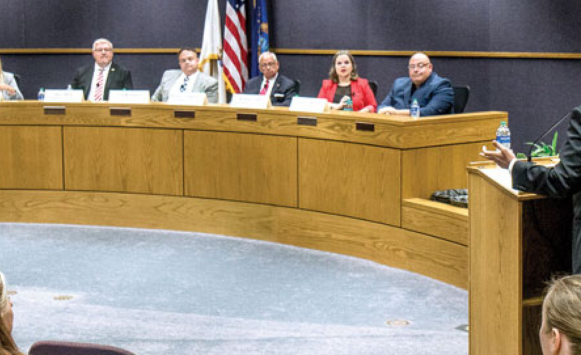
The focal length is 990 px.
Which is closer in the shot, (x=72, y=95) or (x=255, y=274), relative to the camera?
(x=255, y=274)

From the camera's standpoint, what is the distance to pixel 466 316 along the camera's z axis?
5.37 m

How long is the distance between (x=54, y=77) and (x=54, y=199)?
11.0ft

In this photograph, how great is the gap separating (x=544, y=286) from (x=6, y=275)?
13.2ft

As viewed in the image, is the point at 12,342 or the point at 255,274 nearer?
the point at 12,342

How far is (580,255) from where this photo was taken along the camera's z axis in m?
3.25

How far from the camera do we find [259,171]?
297 inches

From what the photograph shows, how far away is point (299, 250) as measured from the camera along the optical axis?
7.19 m

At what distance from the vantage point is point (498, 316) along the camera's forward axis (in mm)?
3567

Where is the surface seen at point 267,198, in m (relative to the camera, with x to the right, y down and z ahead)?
(-0.17, 0.16, 7.51)

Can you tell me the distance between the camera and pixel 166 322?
17.6 feet

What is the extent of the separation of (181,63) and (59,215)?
1.66 meters

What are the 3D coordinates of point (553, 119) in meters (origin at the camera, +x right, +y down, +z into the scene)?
(2.39, -0.53, 8.96)

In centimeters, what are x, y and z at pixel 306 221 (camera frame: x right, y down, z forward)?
(12, 32, 724)

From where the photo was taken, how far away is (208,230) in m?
7.82

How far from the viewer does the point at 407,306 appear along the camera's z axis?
18.5 ft

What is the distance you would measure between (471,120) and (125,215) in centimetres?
302

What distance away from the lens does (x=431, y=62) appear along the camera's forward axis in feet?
31.6

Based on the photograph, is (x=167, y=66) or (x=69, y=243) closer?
(x=69, y=243)

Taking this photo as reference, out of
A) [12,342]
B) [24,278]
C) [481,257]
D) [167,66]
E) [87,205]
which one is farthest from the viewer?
[167,66]

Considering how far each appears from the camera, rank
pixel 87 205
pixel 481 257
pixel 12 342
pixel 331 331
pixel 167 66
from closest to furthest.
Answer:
pixel 12 342 < pixel 481 257 < pixel 331 331 < pixel 87 205 < pixel 167 66

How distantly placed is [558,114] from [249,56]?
11.1 ft

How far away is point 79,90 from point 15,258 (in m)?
1.90
